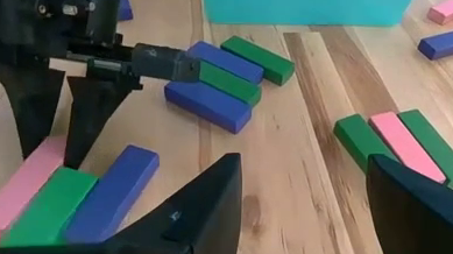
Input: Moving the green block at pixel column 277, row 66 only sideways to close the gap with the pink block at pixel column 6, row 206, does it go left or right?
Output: Left.
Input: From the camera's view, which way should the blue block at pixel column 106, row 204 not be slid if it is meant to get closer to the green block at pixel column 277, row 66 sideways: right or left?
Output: Left.
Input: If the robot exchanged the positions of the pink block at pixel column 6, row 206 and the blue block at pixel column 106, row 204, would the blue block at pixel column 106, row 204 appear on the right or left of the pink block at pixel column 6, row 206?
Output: Left.
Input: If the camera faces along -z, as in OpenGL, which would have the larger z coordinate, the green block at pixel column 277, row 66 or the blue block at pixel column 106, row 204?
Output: The blue block.
